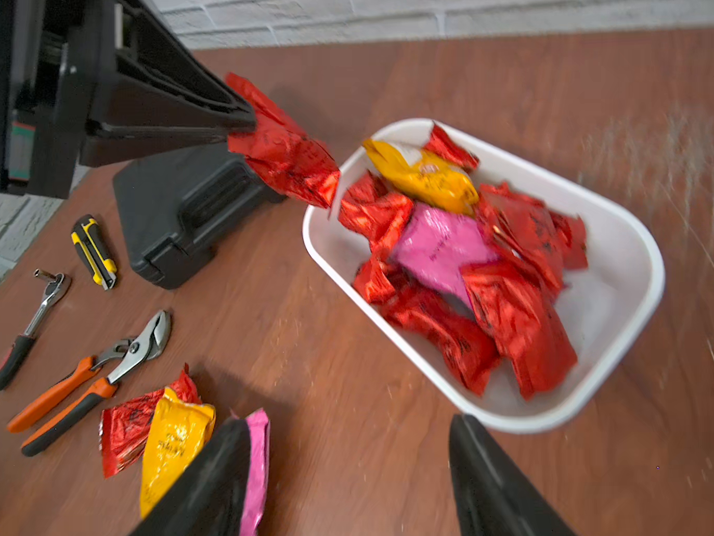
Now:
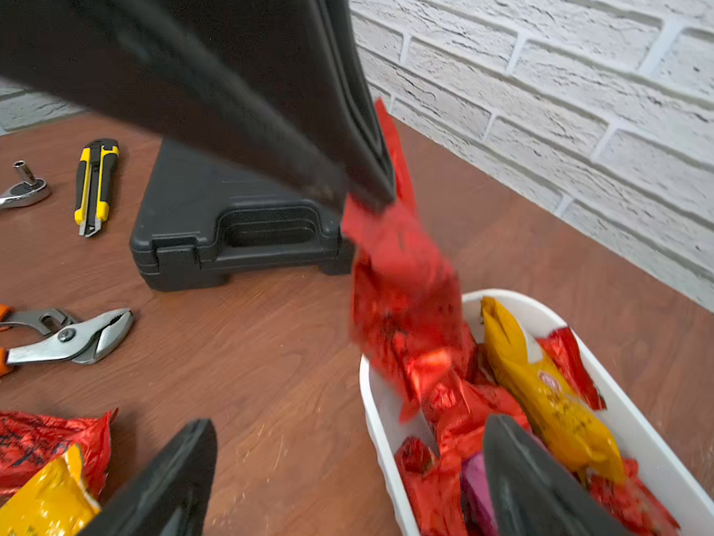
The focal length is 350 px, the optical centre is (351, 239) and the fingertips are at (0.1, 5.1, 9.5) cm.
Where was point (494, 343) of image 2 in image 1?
[380, 168]
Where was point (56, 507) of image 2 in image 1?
[174, 418]
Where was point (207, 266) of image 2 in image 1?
[191, 250]
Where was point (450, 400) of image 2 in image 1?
[363, 223]
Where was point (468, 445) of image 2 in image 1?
[389, 240]
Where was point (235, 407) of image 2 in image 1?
[258, 320]
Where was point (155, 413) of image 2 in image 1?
[213, 353]
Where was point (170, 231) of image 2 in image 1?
[151, 244]
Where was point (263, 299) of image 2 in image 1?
[245, 247]
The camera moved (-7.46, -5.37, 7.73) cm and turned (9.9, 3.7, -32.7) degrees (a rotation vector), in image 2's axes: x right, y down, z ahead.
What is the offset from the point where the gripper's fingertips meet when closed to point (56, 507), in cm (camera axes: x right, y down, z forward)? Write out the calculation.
Match in image 1: (174, 418)
Lens distortion: small
With the camera's turn undone = (174, 418) rotated by (-9.9, -3.7, 32.7) degrees = (32, 355)
Shift in y = 355 − 507 = -152 px
Pixels from centre = 355 − 239 = 116 px
Depth = (focal length × move down − pixels from centre × move ahead) ÷ shift = (350 × (-5.37) − 116 × 7.73) ÷ (-152) = (-1879.5 − 896.68) ÷ (-152) = -2776.18 ÷ (-152) = 18.3 cm
Right of the camera ≈ -15.4 cm
Down from the camera ≈ 13.1 cm
From the fingertips = (right, down, depth) − fingertips = (-15.4, 13.1, 18.3) − (0.1, 5.1, 9.5) = (-15.5, 8.0, 8.8) cm
Is that point where the fingertips would close? no
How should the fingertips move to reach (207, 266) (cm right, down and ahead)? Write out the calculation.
Match in image 1: (191, 250)
Lens distortion: small
With the camera's turn undone = (191, 250) rotated by (-9.9, -3.7, 32.7) degrees = (168, 211)
Shift in y = 211 − 266 = -55 px
Pixels from centre = 211 − 239 = -28 px
Depth = (focal length × move down − pixels from centre × move ahead) ÷ shift = (350 × (-5.37) − (-28) × 7.73) ÷ (-55) = (-1879.5 − (-216.44)) ÷ (-55) = -1663.06 ÷ (-55) = 30.2 cm
Right of the camera ≈ -12.4 cm
Down from the camera ≈ 2.1 cm
From the fingertips = (right, down, depth) − fingertips = (-12.4, 2.1, 30.2) − (0.1, 5.1, 9.5) = (-12.5, -3.0, 20.7) cm
Is that point where the fingertips would close? no
